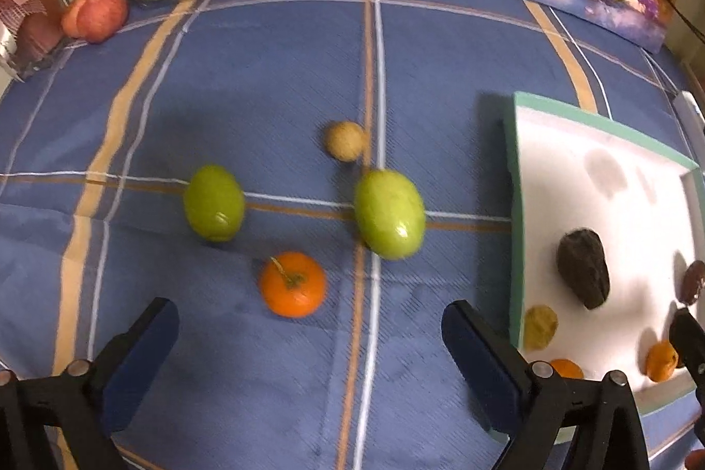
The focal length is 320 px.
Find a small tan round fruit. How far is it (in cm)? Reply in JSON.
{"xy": [343, 141], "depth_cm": 19.7}
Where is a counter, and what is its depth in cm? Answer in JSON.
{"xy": [251, 412], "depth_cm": 15.9}
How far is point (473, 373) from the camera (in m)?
0.07
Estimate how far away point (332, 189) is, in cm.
20.5
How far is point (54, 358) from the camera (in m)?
0.18
